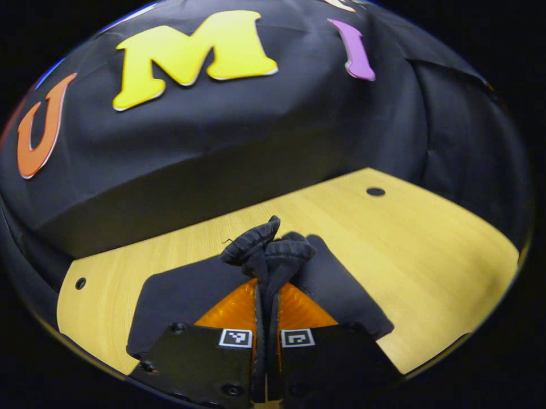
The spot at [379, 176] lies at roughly 470 millimeters from the camera.
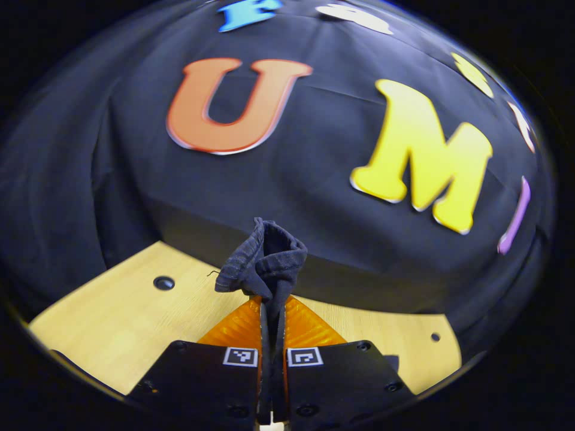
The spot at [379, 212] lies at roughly 357 millimeters from the camera.
